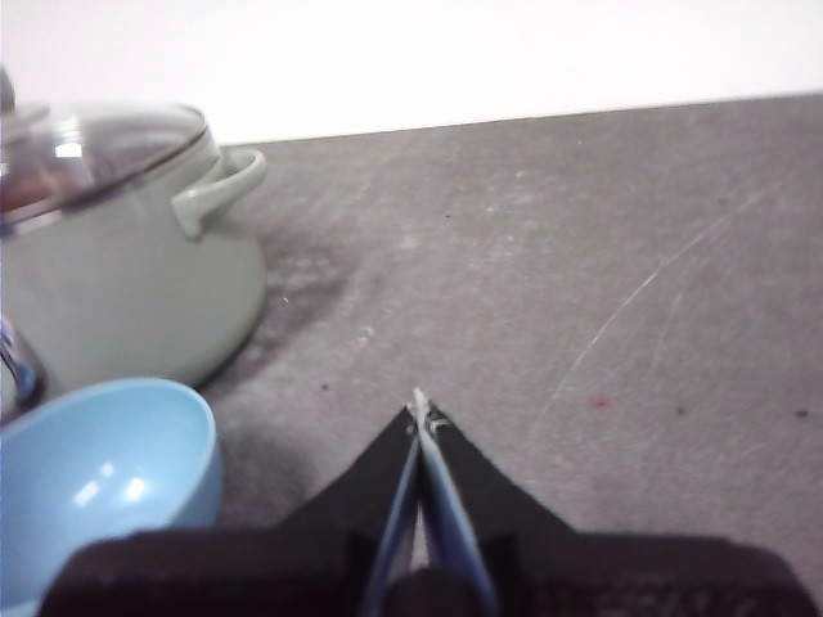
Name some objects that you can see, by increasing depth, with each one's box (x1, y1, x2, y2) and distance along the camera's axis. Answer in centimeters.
- blue bowl: [0, 378, 222, 617], 28.6 cm
- gray pot with lid: [0, 73, 265, 415], 29.3 cm

